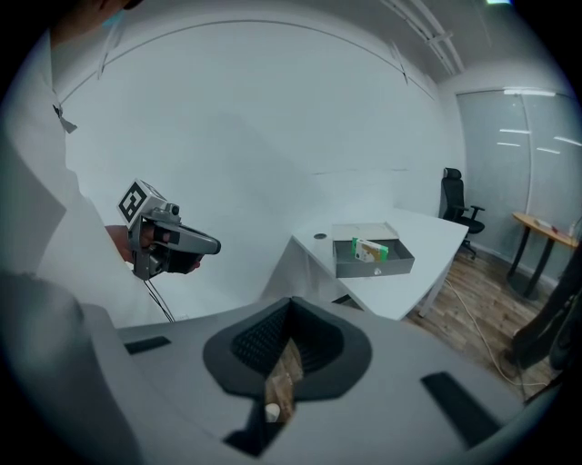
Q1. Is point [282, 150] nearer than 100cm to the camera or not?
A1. yes

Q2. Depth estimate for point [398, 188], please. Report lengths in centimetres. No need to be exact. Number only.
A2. 94

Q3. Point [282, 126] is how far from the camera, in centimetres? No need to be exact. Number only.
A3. 56

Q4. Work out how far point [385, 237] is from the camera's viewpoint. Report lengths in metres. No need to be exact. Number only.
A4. 0.42

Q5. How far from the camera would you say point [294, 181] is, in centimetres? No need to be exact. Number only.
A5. 66

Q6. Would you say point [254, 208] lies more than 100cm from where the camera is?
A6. no

